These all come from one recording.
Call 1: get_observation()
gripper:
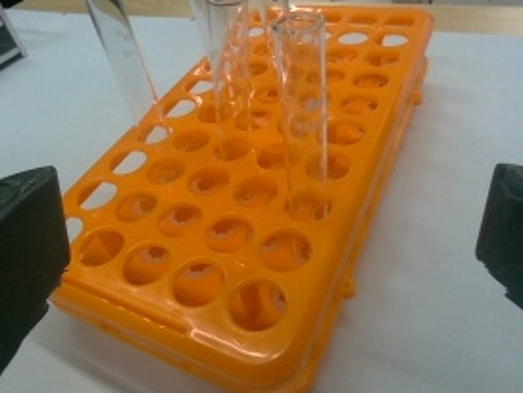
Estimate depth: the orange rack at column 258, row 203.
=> approx. 169 millimeters
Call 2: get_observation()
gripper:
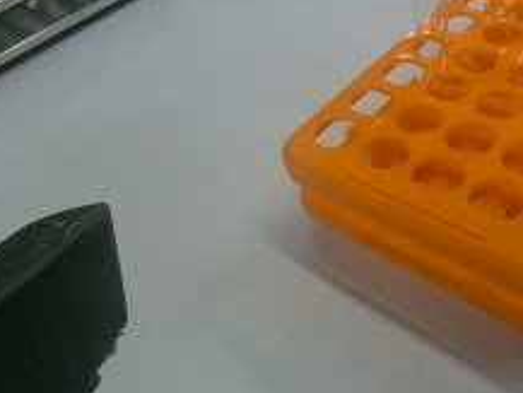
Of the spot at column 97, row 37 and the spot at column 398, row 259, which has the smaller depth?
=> the spot at column 398, row 259
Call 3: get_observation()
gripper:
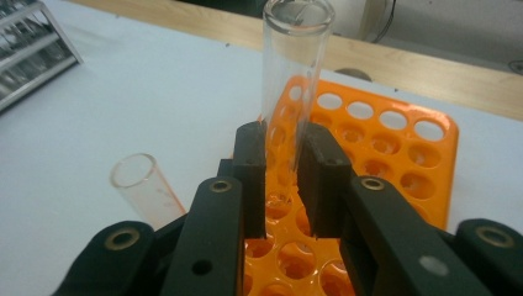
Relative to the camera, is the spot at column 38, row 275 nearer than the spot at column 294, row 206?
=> no
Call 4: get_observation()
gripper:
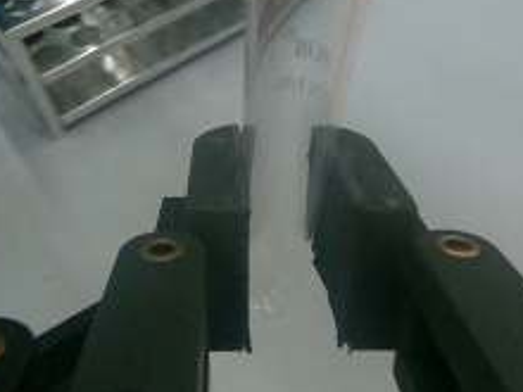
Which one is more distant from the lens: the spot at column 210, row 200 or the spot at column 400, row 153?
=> the spot at column 400, row 153
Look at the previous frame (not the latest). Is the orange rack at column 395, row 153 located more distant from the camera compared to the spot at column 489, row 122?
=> no
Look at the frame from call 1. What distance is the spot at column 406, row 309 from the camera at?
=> approx. 180 millimeters
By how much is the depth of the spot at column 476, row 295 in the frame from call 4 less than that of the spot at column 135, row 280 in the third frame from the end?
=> 176 millimeters
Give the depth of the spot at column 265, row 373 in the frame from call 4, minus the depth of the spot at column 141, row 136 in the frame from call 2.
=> -114 millimeters
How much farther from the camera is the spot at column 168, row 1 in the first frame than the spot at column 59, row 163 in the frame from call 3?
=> 307 millimeters
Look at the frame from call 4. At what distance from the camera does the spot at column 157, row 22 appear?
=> approx. 288 millimeters
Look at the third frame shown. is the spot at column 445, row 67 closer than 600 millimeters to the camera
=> yes
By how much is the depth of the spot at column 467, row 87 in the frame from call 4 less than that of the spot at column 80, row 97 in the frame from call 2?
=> 63 millimeters
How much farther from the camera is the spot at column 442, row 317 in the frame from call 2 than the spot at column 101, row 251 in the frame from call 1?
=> 27 millimeters
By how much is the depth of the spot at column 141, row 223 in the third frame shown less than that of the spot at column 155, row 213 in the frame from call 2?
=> 205 millimeters
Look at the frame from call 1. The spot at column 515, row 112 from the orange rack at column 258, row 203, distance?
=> approx. 188 millimeters
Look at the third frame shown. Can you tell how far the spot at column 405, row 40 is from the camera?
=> approx. 1457 millimeters
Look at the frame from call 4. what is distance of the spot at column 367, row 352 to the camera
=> approx. 206 millimeters
